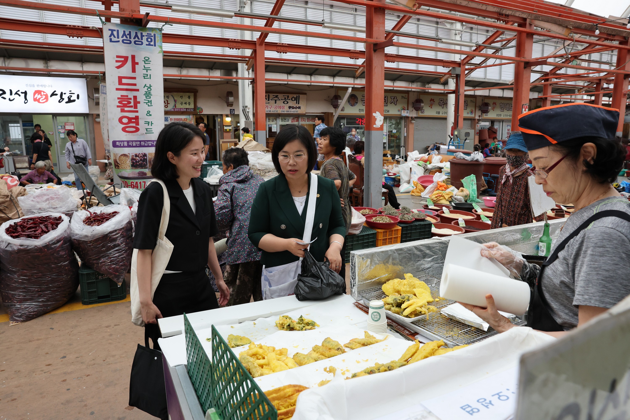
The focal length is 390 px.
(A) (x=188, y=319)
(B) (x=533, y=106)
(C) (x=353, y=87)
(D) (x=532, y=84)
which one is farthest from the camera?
(B) (x=533, y=106)

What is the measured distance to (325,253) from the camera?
7.87 ft

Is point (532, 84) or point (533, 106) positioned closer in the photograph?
point (532, 84)

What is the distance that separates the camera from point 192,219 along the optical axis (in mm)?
2150

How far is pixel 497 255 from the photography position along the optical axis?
1.56 metres

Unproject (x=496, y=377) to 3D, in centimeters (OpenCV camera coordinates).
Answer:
(54, 50, 115)

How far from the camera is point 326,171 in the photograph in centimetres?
392

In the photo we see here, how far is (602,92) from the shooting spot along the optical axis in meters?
17.6

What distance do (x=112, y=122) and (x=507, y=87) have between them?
74.6 ft

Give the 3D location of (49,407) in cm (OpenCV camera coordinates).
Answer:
(-174, 130, 256)

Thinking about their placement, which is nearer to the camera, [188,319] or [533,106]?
[188,319]

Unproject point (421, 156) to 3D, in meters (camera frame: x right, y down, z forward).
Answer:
(3.91, -1.96, 14.29)

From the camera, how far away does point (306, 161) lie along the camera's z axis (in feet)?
7.63

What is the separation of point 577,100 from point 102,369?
29.1 meters

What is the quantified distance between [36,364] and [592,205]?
377cm

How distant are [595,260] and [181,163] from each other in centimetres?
186

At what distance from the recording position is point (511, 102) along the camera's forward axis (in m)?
25.0

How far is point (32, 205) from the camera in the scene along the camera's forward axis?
4.92m

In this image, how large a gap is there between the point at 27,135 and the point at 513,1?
54.3 ft

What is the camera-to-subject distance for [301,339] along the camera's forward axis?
5.33ft

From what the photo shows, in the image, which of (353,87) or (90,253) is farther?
(353,87)

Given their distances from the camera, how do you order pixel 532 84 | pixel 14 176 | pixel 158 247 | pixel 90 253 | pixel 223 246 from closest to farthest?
pixel 158 247 < pixel 223 246 < pixel 90 253 < pixel 14 176 < pixel 532 84

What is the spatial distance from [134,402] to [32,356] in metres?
1.98
